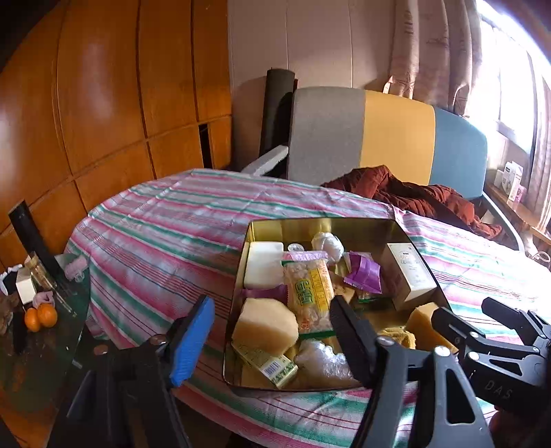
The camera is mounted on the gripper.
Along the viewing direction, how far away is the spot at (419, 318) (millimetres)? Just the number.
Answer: 185
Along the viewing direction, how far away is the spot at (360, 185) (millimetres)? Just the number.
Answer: 609
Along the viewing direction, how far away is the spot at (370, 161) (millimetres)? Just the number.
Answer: 892
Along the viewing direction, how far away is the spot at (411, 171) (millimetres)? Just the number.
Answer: 822
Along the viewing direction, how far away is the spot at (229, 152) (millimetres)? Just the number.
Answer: 1351
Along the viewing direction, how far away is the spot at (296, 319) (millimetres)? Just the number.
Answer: 217
